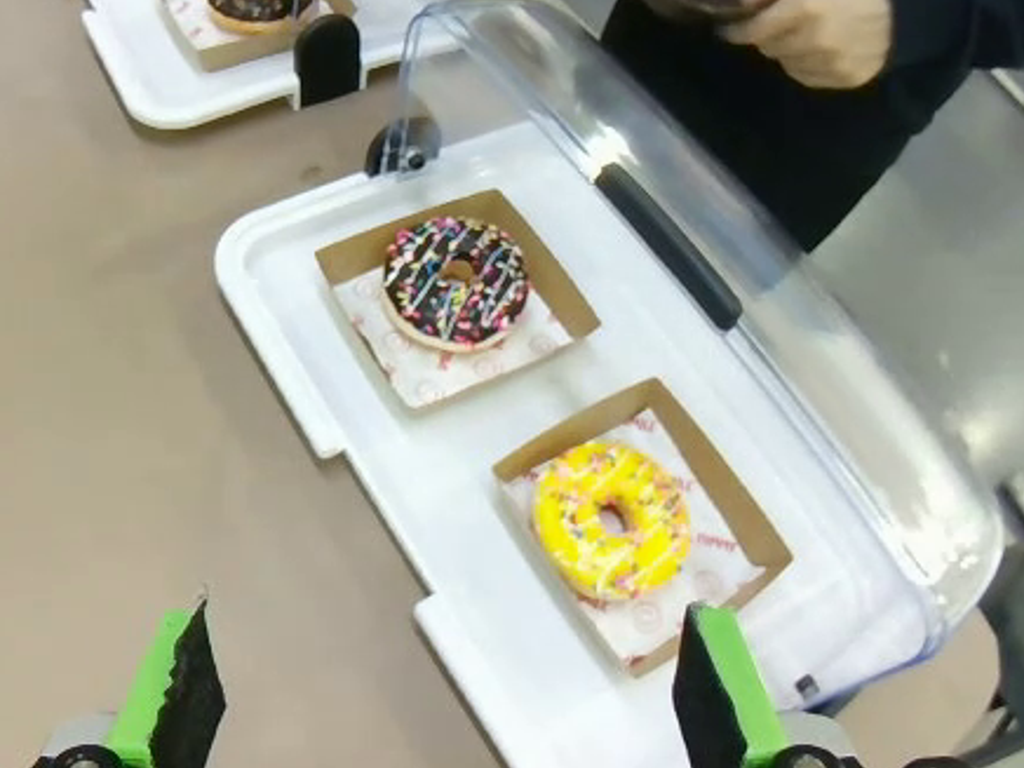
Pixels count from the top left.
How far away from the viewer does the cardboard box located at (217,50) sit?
62.6 cm
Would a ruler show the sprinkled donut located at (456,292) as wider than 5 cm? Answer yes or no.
yes
